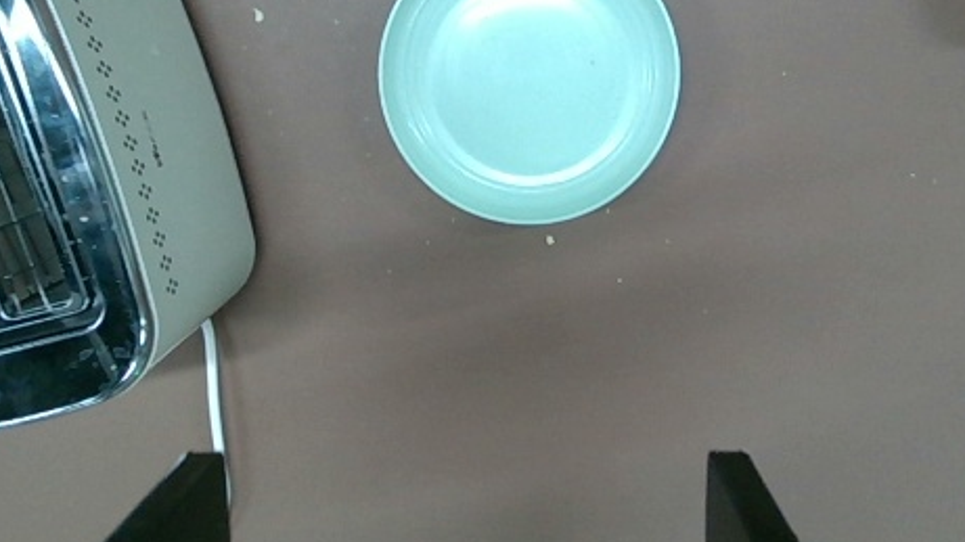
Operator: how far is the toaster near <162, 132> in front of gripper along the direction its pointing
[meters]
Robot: 0.295
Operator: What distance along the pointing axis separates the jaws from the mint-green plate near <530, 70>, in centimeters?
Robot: 39.4
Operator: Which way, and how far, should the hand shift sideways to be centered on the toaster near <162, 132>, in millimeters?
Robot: 192 left
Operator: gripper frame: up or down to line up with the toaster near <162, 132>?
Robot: up
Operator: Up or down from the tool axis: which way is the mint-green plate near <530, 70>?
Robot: up
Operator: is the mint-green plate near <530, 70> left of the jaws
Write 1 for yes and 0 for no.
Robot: 0
